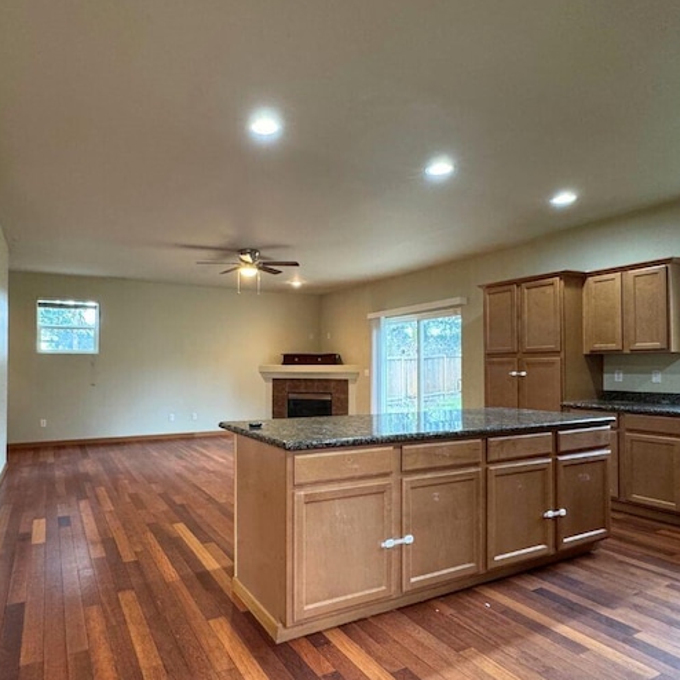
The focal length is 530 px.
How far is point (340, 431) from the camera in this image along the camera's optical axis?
104 inches

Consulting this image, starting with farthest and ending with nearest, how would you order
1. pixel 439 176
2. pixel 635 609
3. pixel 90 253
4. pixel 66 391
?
pixel 66 391 → pixel 90 253 → pixel 439 176 → pixel 635 609

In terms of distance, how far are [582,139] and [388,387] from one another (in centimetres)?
564

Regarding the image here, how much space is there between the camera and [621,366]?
15.8 feet

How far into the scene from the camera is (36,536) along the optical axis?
12.9ft

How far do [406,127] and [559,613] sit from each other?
277 cm

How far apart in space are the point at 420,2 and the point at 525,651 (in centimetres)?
269

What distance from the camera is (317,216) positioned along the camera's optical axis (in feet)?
16.5

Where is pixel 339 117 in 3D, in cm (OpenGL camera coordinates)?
(0, 125, -305)

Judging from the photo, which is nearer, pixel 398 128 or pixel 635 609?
pixel 635 609

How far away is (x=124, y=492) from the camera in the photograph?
5282 mm

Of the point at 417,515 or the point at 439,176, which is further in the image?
the point at 439,176

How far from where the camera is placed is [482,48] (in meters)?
2.37

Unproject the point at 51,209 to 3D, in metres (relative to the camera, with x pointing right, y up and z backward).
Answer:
(-2.57, 1.16, -4.95)

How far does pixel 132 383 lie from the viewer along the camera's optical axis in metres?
8.81

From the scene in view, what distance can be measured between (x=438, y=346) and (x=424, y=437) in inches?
193

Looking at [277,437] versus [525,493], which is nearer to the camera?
[277,437]

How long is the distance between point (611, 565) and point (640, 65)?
2.79 meters

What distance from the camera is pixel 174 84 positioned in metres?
2.74

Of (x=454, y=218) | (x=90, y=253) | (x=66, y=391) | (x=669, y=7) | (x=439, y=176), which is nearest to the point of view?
(x=669, y=7)

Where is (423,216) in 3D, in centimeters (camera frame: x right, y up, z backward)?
(79, 115, -497)

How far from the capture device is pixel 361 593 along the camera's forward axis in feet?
8.05

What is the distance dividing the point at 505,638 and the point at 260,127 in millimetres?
2994
